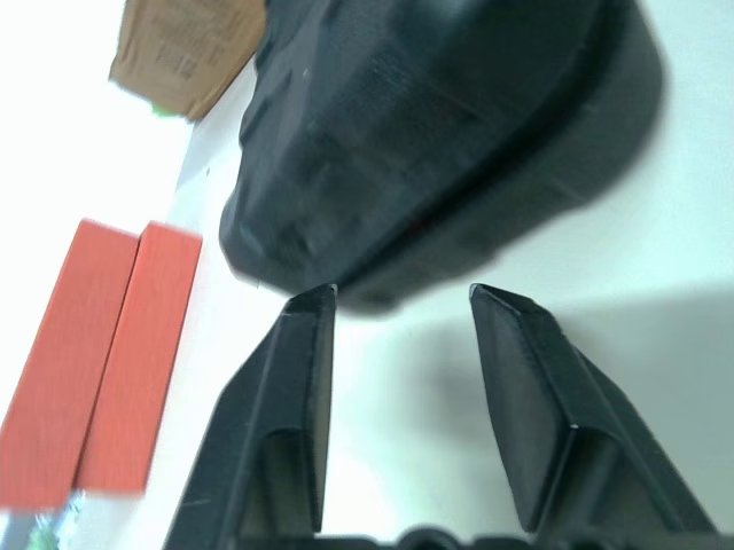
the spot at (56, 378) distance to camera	0.315 meters
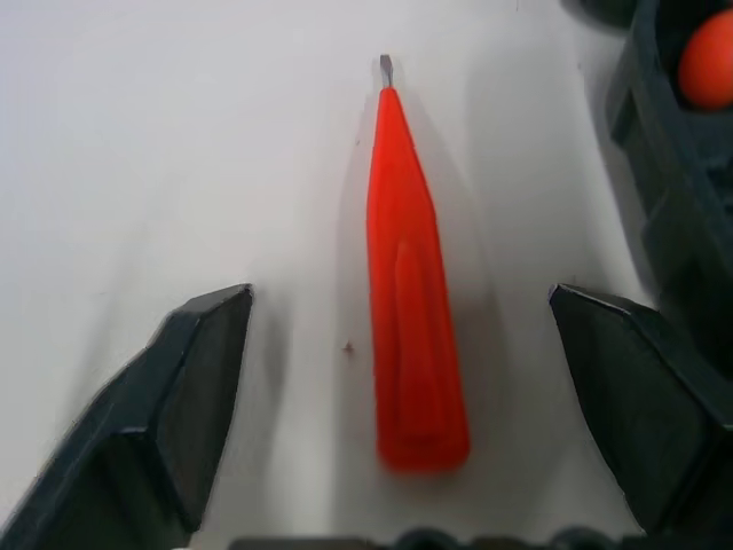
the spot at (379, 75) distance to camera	0.134 meters
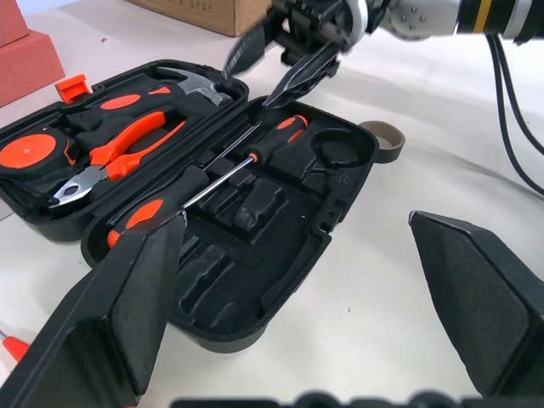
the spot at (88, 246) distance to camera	0.211 meters
